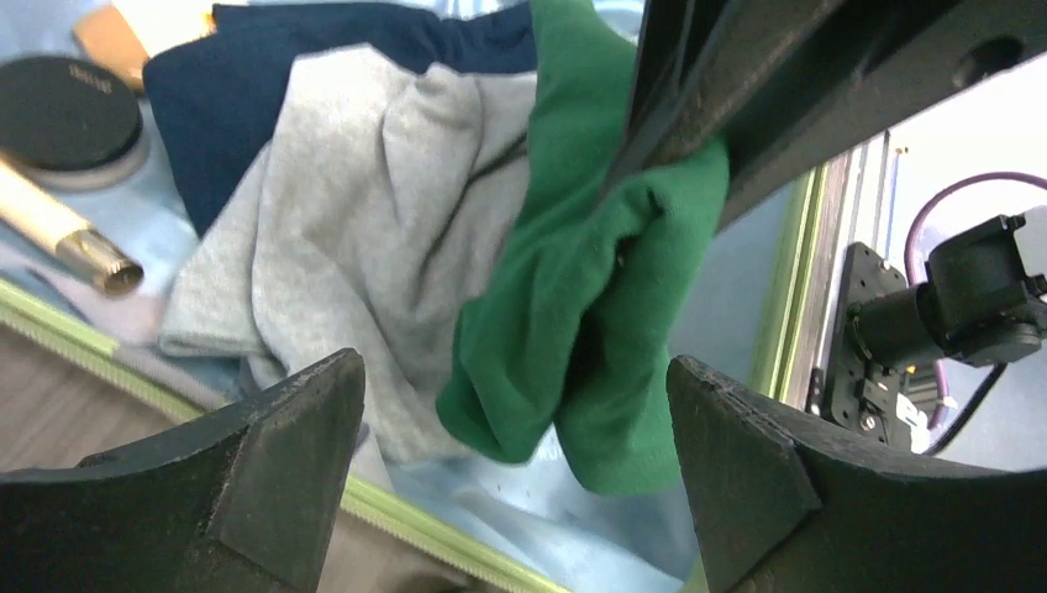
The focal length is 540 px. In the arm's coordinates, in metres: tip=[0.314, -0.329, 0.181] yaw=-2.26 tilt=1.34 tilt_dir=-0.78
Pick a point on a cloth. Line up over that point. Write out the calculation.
Cloth: at (561, 334)
Spot straight below the gripper: (513, 364)
Gap right in the image ≈ 0.006 m
Gap up in the image ≈ 0.004 m
Image right, in the arm's axes = (cos(yaw), sin(yaw)) = (cos(-2.26), sin(-2.26)) = (-0.636, -0.772)
Image up, in the arm's axes = (-sin(yaw), cos(yaw)) = (0.772, -0.636)
Move = gap right × image right + gap up × image up = 0.006 × (-0.636, -0.772) + 0.004 × (0.772, -0.636) = (-0.001, -0.007) m
New position = tip + move = (0.314, -0.329) + (-0.001, -0.007) = (0.313, -0.336) m
Length of the move = √((-0.001)² + (-0.007)²) = 0.007 m
Lined up before moving (within 0.02 m)? 0.007 < 0.02, so yes
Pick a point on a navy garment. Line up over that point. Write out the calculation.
Navy garment: at (216, 79)
Spot straight below the gripper: (513, 364)
Gap right in the image ≈ -0.122 m
Gap up in the image ≈ 0.160 m
Image right, in the arm's axes = (cos(yaw), sin(yaw)) = (cos(-2.26), sin(-2.26)) = (-0.636, -0.772)
Image up, in the arm's axes = (-sin(yaw), cos(yaw)) = (0.772, -0.636)
Move = gap right × image right + gap up × image up = -0.122 × (-0.636, -0.772) + 0.160 × (0.772, -0.636) = (0.201, -0.008) m
New position = tip + move = (0.314, -0.329) + (0.201, -0.008) = (0.515, -0.337) m
Length of the move = √(0.201² + (-0.008)²) = 0.201 m
Lined up before moving (within 0.02 m)? 0.201 ≥ 0.02, so no
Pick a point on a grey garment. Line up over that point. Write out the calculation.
Grey garment: at (343, 258)
Spot straight below the gripper: (513, 364)
Gap right in the image ≈ -0.050 m
Gap up in the image ≈ 0.082 m
Image right, in the arm's axes = (cos(yaw), sin(yaw)) = (cos(-2.26), sin(-2.26)) = (-0.636, -0.772)
Image up, in the arm's axes = (-sin(yaw), cos(yaw)) = (0.772, -0.636)
Move = gap right × image right + gap up × image up = -0.050 × (-0.636, -0.772) + 0.082 × (0.772, -0.636) = (0.095, -0.014) m
New position = tip + move = (0.314, -0.329) + (0.095, -0.014) = (0.409, -0.343) m
Length of the move = √(0.095² + (-0.014)²) = 0.096 m
Lined up before moving (within 0.02 m)? 0.096 ≥ 0.02, so no
